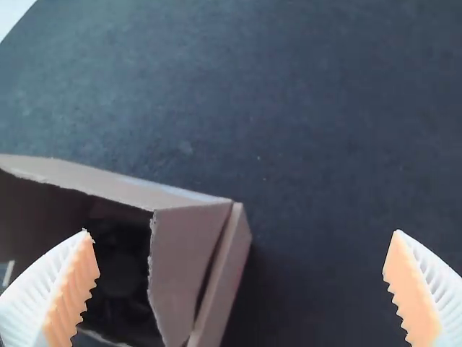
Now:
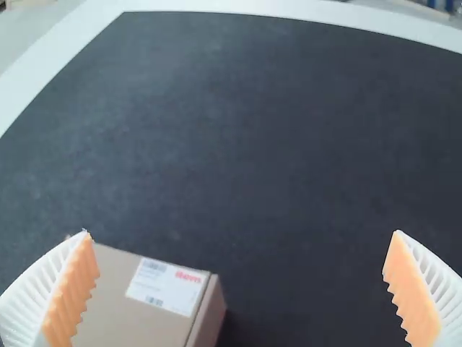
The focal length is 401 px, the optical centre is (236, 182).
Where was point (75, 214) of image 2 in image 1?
[68, 129]
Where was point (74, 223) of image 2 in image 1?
[66, 140]
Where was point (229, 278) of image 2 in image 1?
[252, 200]
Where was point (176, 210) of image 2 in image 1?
[186, 117]
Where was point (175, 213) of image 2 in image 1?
[185, 121]
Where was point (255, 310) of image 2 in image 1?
[284, 240]
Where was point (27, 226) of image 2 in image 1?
[15, 150]
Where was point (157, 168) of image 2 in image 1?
[162, 69]
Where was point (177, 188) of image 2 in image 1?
[186, 91]
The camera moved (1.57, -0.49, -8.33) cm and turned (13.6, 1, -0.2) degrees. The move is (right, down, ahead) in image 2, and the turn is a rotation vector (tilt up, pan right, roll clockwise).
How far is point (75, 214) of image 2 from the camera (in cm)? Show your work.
In image 1: (68, 129)
Lens distortion: too large to triangulate
Depth ~ 53.5 cm
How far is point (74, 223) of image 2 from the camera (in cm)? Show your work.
In image 1: (66, 140)
Lens distortion: too large to triangulate
Depth ~ 52.5 cm
